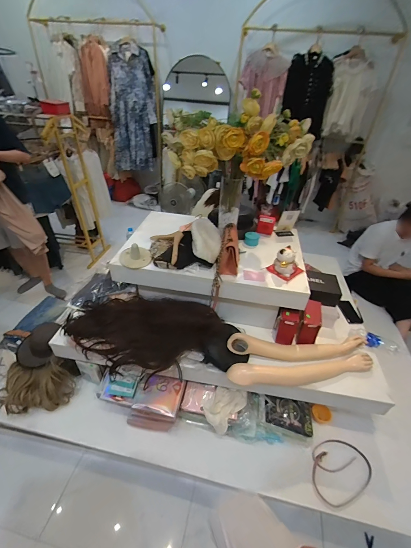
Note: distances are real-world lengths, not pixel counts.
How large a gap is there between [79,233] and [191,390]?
81.49 inches

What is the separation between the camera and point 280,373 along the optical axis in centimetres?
111.4

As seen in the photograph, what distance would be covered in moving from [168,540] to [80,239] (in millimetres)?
2392

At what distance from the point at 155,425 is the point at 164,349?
0.341m

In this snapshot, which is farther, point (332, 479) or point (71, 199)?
point (71, 199)

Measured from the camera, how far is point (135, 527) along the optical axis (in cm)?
115.0

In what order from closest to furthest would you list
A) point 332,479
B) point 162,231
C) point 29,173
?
1. point 332,479
2. point 162,231
3. point 29,173

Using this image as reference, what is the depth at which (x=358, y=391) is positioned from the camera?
3.475 ft

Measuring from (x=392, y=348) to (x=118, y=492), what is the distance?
4.650 feet

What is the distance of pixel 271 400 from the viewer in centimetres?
118.5

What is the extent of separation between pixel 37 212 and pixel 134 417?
5.615 feet

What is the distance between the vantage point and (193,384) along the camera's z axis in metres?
1.245

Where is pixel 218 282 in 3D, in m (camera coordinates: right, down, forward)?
(0.055, 0.038, 1.160)

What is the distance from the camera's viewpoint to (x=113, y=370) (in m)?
1.130

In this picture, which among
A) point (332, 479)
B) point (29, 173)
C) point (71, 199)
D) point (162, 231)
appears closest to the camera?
point (332, 479)

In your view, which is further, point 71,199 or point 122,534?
point 71,199

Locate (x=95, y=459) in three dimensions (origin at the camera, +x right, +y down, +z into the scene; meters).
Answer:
(-0.535, 0.904, 1.316)

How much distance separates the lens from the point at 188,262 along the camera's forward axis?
1200mm

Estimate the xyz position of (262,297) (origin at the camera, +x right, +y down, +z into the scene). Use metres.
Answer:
(0.254, 0.105, 1.213)

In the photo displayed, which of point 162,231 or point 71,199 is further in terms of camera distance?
point 71,199

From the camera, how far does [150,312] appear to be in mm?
1152

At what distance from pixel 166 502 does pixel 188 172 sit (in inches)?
56.06

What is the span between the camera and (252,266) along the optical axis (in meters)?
1.272
